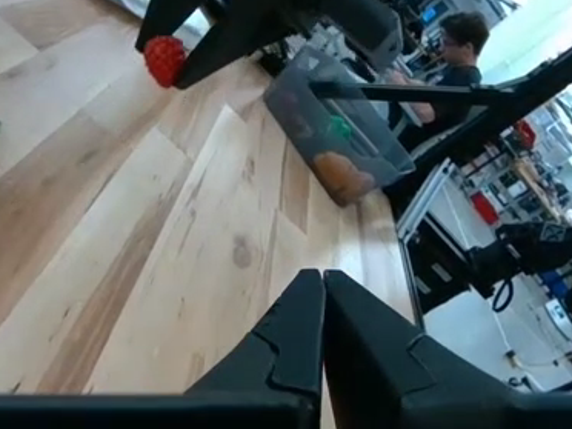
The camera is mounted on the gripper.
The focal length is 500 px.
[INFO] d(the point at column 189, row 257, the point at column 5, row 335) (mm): 139
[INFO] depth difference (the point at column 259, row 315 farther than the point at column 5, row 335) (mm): 148
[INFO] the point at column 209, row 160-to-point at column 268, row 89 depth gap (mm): 203
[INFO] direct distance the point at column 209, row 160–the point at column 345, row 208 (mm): 244
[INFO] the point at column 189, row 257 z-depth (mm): 333
